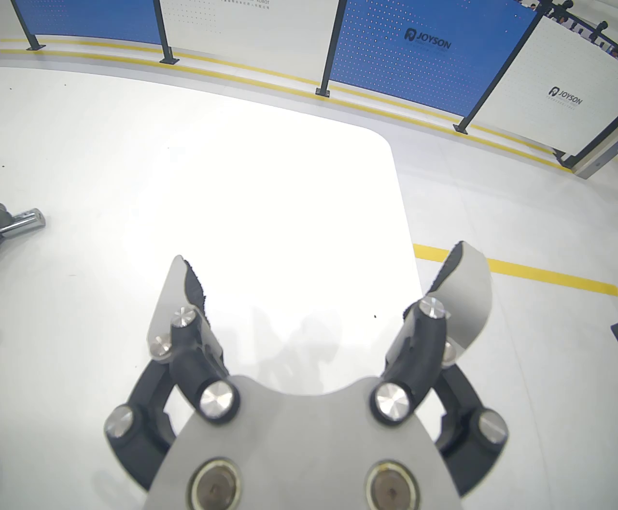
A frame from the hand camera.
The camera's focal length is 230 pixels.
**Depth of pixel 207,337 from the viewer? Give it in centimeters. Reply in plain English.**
Pixel 207,337 appears at a camera distance of 8.4 cm.

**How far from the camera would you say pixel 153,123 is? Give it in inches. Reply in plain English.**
Pixel 153,123 is at a depth of 13.0 in.

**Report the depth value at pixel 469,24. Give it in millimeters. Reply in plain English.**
From the viewpoint of this photo, pixel 469,24 is 1706 mm away.

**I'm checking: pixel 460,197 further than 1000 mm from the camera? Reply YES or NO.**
YES.

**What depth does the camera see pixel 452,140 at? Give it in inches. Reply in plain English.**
The z-distance from the camera to pixel 452,140 is 85.4 in.

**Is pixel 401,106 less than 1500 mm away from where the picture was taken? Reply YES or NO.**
NO.

